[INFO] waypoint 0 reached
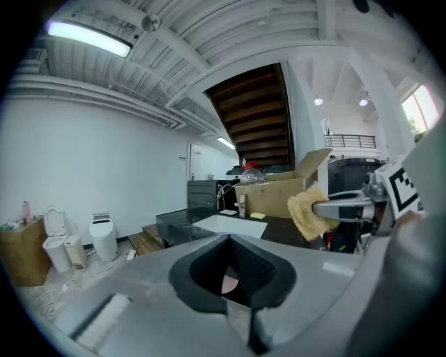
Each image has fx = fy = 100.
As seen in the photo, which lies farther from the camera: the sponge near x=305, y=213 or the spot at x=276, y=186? The spot at x=276, y=186
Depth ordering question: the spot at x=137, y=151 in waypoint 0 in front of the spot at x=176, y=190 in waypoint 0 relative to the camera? Yes
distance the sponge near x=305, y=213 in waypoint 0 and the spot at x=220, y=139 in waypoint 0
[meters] Around 3.64 metres
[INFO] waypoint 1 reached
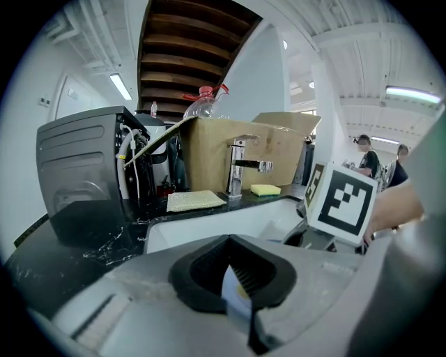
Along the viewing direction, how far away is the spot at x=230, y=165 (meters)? Around 0.29 metres
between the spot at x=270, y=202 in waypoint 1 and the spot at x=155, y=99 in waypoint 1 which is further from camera The spot at x=155, y=99 in waypoint 1
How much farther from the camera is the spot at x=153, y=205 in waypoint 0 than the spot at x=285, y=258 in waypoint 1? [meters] 2.00 metres
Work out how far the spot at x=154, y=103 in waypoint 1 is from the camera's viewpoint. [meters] Around 0.94 metres
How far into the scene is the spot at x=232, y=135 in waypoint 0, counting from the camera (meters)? Around 2.36 metres
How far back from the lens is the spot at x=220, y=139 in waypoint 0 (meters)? Around 3.47 metres
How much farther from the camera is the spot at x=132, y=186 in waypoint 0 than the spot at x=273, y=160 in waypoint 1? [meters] 1.29 metres
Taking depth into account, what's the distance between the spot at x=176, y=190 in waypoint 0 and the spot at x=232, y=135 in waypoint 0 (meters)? Around 2.02 metres
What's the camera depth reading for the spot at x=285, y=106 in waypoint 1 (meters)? Around 0.69 metres
